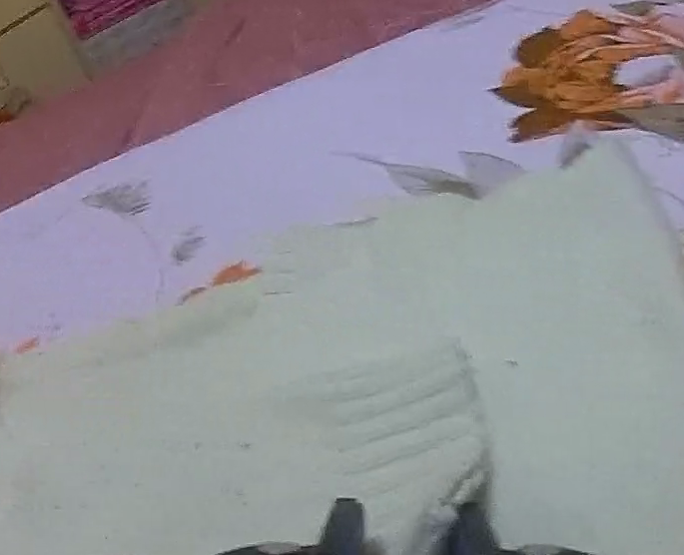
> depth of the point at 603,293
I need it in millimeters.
Approximately 197 millimeters
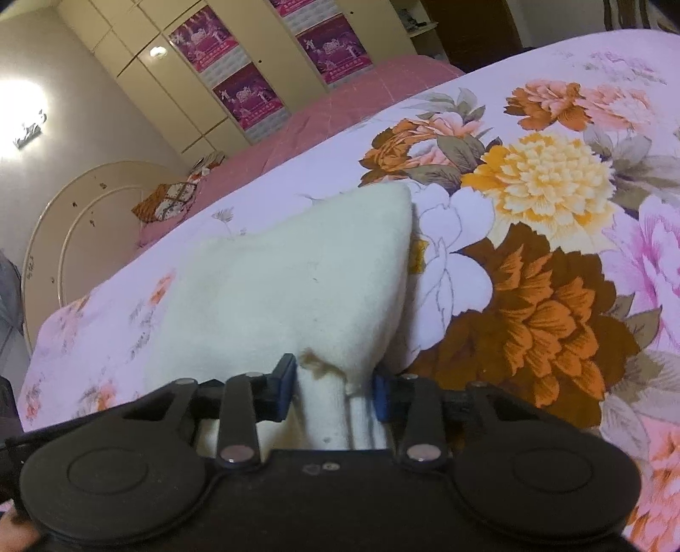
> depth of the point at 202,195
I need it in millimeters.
Approximately 1747 millimeters
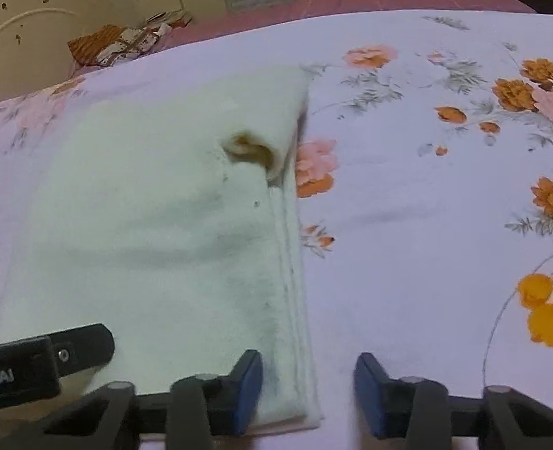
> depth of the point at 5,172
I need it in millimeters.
Approximately 386 millimeters
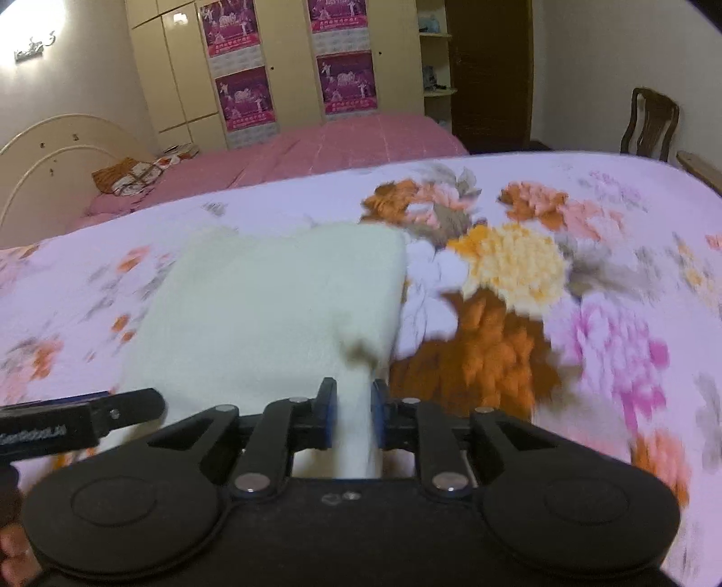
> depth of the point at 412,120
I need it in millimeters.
Approximately 1650 millimeters
